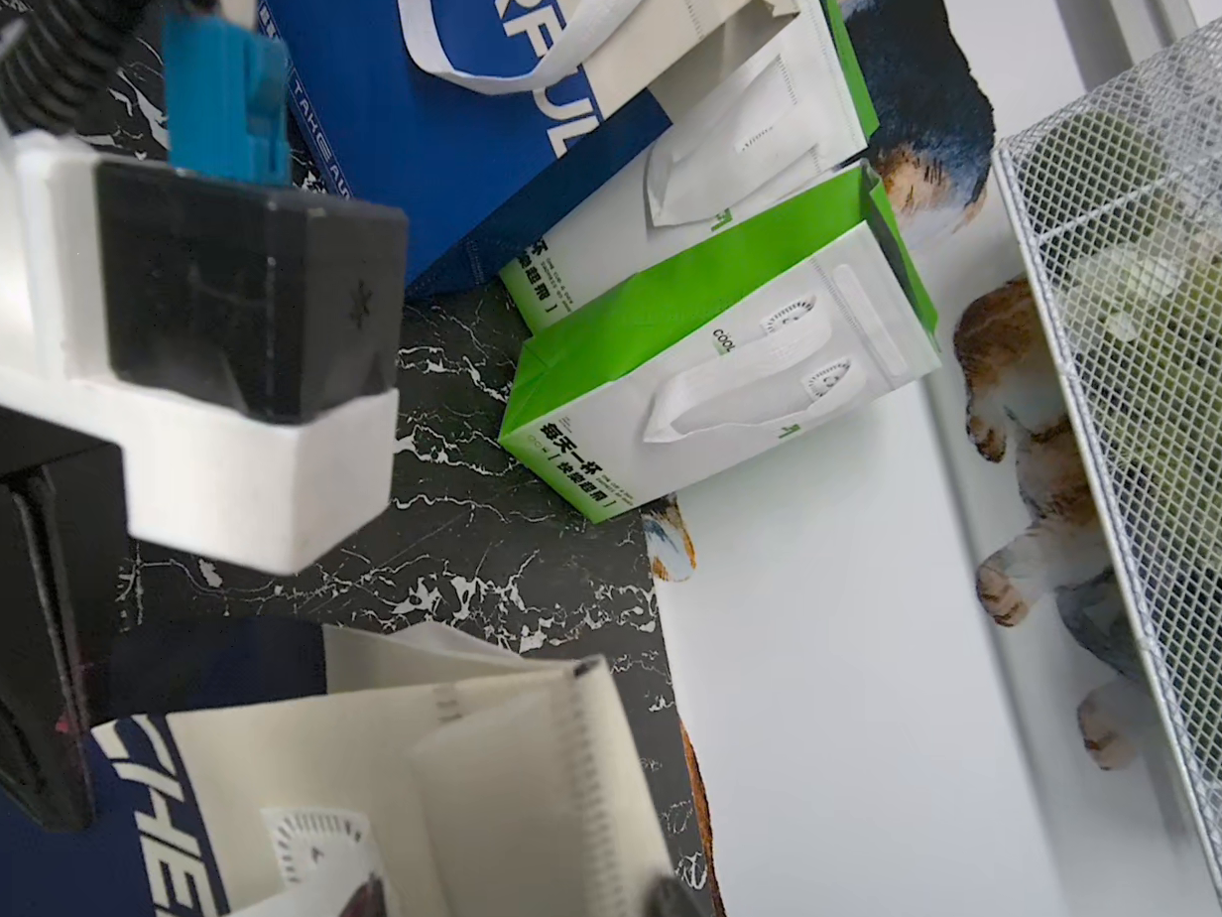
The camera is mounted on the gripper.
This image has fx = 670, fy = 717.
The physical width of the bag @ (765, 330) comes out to 5.3 inches.
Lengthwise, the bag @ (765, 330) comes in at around 10.4 inches.
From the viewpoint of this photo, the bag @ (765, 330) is 14.9 inches away.
